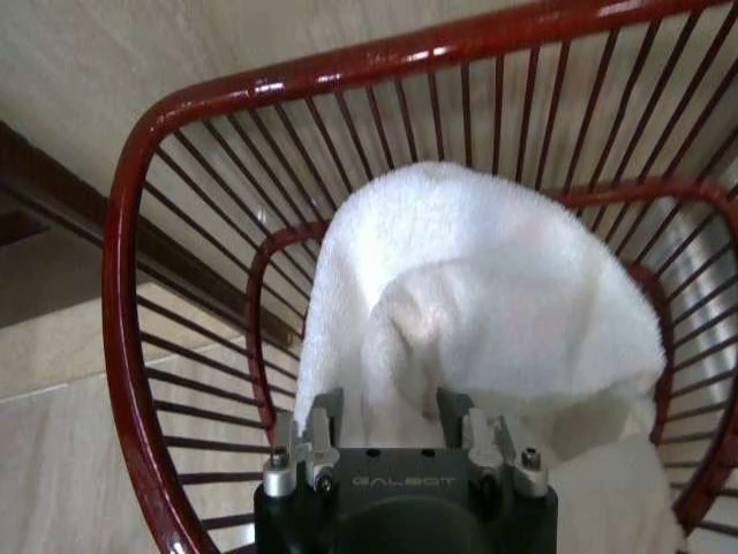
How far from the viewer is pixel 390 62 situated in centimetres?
19.9

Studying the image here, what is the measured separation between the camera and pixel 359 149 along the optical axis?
28.5 cm

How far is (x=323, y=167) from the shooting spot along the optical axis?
1.006 feet

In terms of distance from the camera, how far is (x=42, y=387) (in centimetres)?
81.4

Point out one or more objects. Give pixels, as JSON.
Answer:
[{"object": "white towel", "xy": [496, 313]}]

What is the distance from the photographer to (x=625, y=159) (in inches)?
10.92

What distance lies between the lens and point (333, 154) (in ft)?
0.95

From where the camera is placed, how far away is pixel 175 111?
0.718 feet

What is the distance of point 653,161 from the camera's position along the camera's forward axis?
274 millimetres
